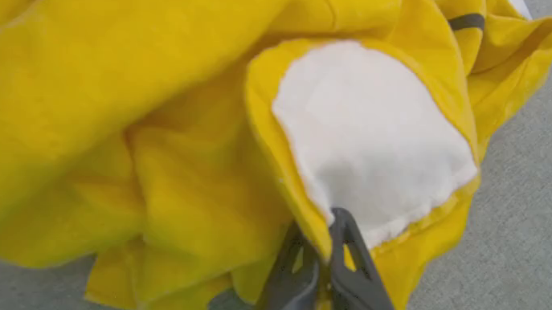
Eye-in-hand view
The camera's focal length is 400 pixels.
- Is the surface at <537, 123> further away from the camera than the surface at <90, 307>?
A: No
B: Yes
- B
- camera to the surface at <548, 131> distance pls
A: 118 mm
B: 61 mm
C: 231 mm
- C
- Depth of the surface at <501, 265> from the viewer?
A: 166 mm
B: 268 mm
C: 64 mm
D: 103 mm
- A
- The surface at <548, 131> to the surface at <537, 123>, how far?
- 9 mm
- Checking: how far is the surface at <501, 265> from the surface at <90, 307>?
A: 327 mm
B: 165 mm
- B
